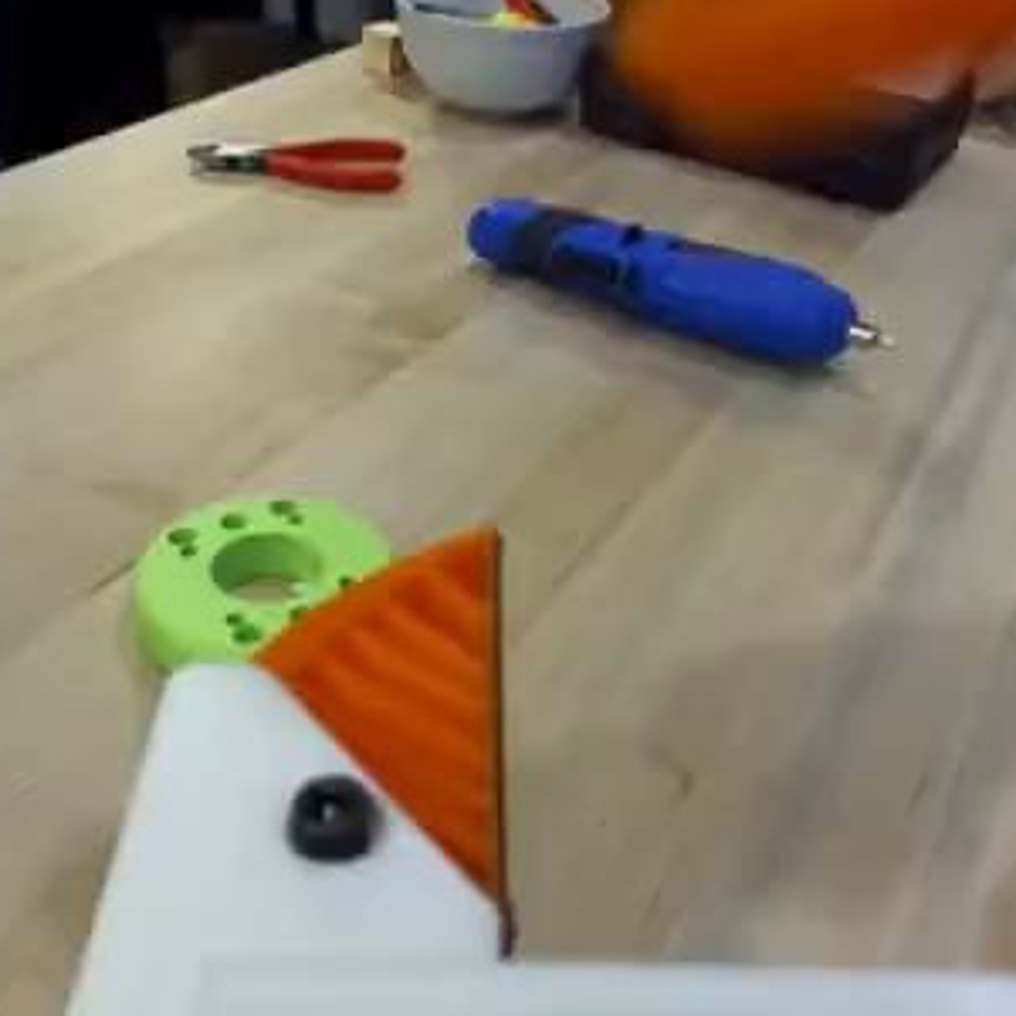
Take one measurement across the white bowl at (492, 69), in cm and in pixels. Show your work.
Actual size ~ 12.7 cm
Edges: (404, 42), (590, 42)
Apparent size = 590 - 404 = 186 px
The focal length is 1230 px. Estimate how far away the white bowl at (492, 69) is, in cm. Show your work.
Distance = focal length * actual size / apparent size = 1230 * 12.7 / 186 = 84.0 cm
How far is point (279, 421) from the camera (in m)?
0.534
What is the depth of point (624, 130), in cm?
84.8
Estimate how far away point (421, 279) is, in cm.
65.7
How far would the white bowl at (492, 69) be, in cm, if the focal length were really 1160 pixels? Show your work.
Distance = focal length * actual size / apparent size = 1160 * 12.7 / 186 = 79.2 cm
